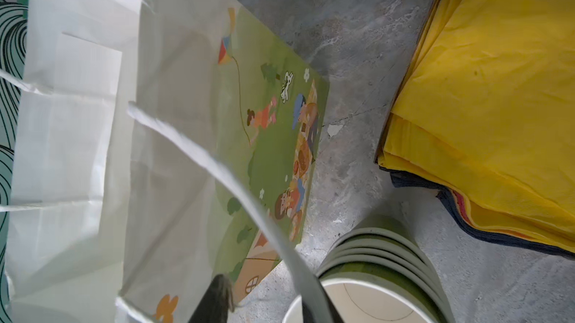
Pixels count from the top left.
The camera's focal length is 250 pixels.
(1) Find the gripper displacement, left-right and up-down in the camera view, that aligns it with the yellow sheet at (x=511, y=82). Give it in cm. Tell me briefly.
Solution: Roughly 21.7 cm right and 4.0 cm up.
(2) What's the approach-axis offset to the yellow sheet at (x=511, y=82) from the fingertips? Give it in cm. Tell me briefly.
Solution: Looks like 15.5 cm.
